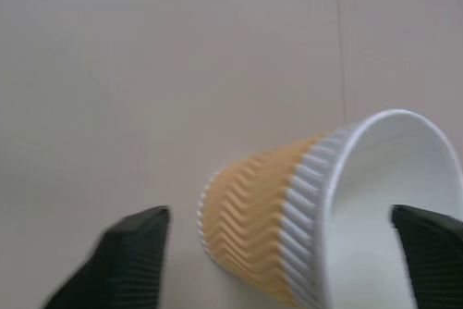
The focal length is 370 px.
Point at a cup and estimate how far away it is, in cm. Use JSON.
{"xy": [294, 217], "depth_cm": 10.4}
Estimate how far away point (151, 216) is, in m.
0.090
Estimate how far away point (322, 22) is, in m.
0.214
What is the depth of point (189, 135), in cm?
16.1
